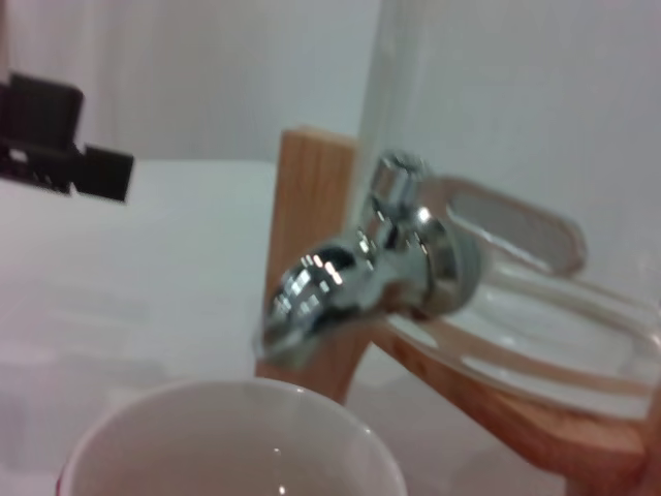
**Question:** Need to know how much deeper the spot at x=137, y=111 is than the faucet seen at x=356, y=269.
**Answer:** 0.83m

**Question:** What's the distance between the faucet seen at x=356, y=269 and the spot at x=309, y=203?
**Answer:** 0.10m

**Question:** Camera distance of the spot at x=48, y=207?
**Answer:** 0.49m

